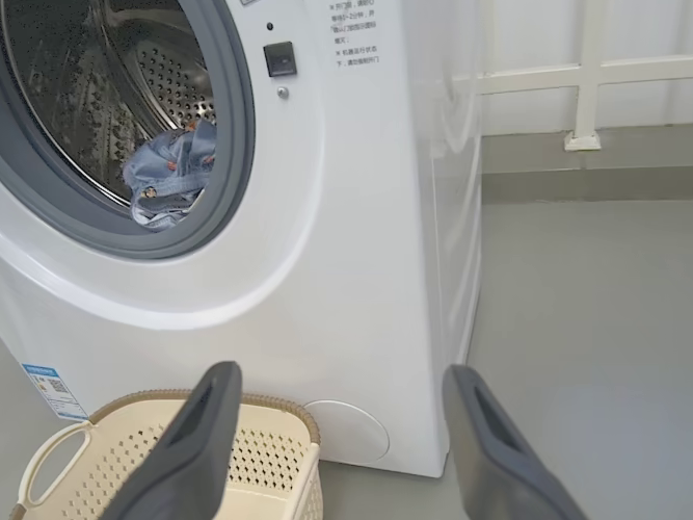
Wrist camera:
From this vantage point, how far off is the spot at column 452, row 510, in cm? The spot at column 452, row 510 sits 51.0 cm from the camera.
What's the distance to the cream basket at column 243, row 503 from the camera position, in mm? Measured from the camera, the cream basket at column 243, row 503 is 566 mm away.
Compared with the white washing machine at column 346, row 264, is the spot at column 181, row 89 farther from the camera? yes
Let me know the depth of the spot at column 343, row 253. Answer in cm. The estimated depth of the spot at column 343, row 253 from the camera is 40.9 cm.
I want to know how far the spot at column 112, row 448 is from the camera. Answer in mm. The spot at column 112, row 448 has a depth from the camera of 546 mm.
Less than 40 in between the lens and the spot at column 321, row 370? yes
